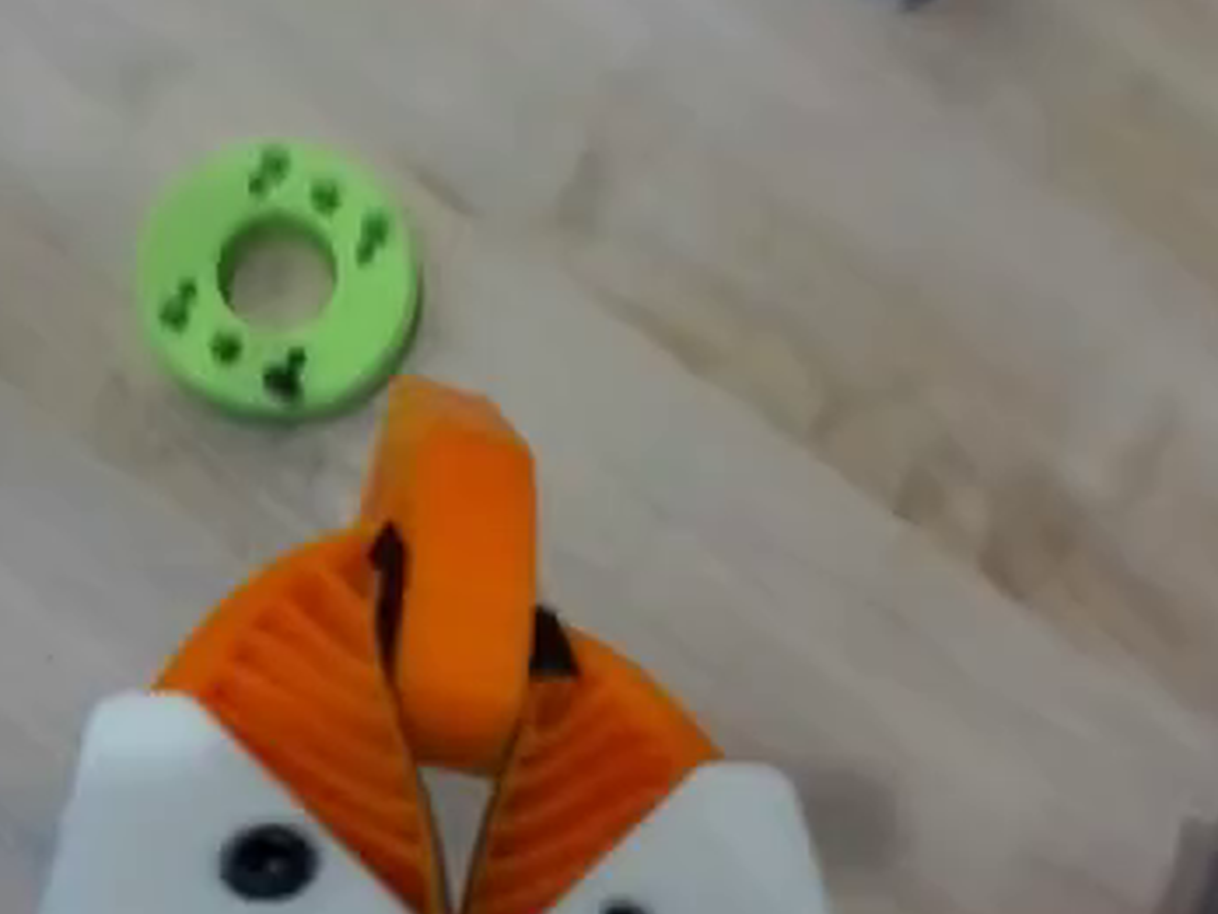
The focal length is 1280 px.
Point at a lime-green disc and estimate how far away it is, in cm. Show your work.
Location: (302, 369)
Endpoints: (141, 280), (418, 280)
Span in the image = 418 - 141 = 277 px
Real span: about 8.6 cm
Distance from the camera = focal length * real span / span in the image = 1280 * 8.6 / 277 = 39.7 cm
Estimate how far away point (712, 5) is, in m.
0.44
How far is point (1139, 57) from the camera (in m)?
0.45
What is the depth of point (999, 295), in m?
0.43
